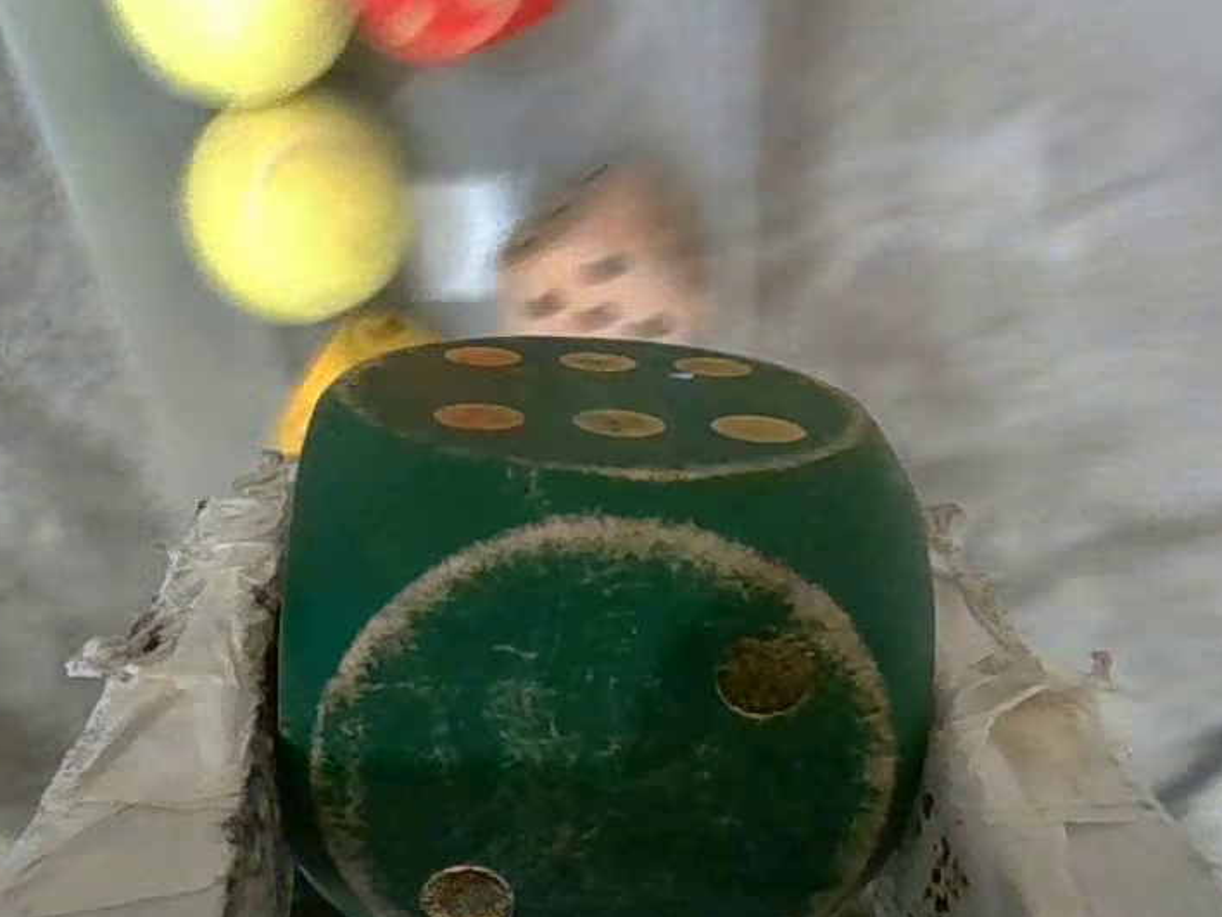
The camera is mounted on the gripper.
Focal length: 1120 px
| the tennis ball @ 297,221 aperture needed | 6.6 cm. |
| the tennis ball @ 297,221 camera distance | 30.9 cm. |
